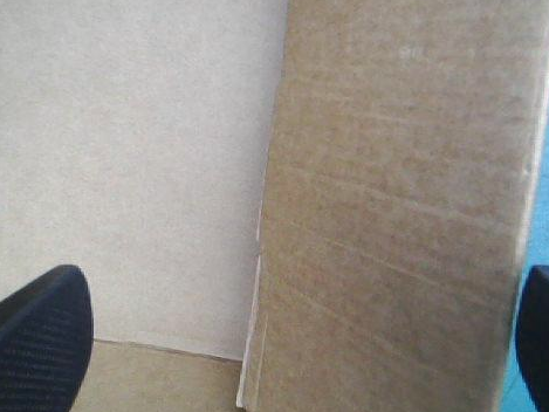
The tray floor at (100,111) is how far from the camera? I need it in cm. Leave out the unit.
25

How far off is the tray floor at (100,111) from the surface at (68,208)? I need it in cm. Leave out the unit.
5

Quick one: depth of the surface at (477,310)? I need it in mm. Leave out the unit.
125

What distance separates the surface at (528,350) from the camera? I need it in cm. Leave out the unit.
12

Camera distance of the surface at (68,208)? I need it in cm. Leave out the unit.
26

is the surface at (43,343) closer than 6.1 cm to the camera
No.

